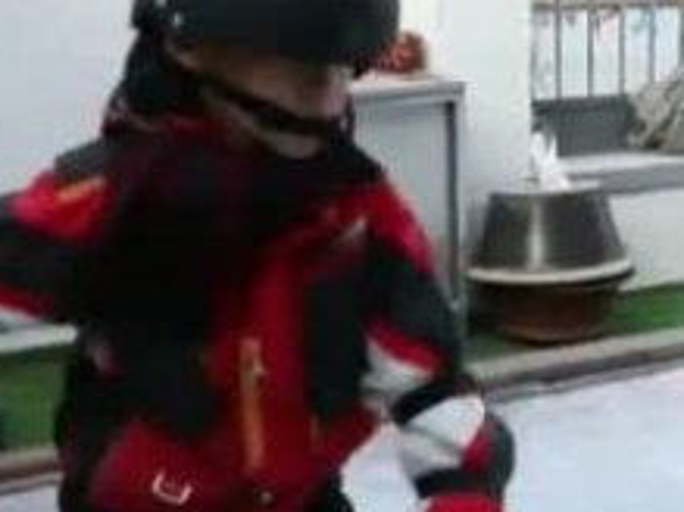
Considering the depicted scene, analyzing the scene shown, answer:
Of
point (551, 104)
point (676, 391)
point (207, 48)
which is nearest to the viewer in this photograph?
point (207, 48)

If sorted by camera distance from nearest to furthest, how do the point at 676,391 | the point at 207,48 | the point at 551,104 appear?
the point at 207,48, the point at 676,391, the point at 551,104

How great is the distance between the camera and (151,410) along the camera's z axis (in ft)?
4.59

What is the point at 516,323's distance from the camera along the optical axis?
4.26m

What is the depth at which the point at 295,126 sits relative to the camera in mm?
1363

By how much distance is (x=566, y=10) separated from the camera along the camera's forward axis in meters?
5.27

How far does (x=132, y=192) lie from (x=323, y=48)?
0.21m

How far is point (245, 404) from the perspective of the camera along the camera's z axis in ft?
4.55

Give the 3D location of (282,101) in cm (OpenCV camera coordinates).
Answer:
(-5, -14, 135)

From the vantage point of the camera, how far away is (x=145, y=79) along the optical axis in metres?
1.37

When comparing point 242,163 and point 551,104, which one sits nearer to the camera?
point 242,163

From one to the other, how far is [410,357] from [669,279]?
12.0ft

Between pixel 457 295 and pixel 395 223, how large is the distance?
292cm

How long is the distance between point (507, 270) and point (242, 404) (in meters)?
2.87

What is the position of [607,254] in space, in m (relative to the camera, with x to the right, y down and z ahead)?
(0.75, -0.01, 4.21)

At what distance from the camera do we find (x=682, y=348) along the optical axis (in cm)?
409

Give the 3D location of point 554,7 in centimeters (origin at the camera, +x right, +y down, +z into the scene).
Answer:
(73, -85, 521)

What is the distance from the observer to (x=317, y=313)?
4.51 ft

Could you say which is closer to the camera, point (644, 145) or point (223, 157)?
point (223, 157)

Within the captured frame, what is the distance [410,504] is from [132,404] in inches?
73.4

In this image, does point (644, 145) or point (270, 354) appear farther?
point (644, 145)

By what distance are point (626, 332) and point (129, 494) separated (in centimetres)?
309

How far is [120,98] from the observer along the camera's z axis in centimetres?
140
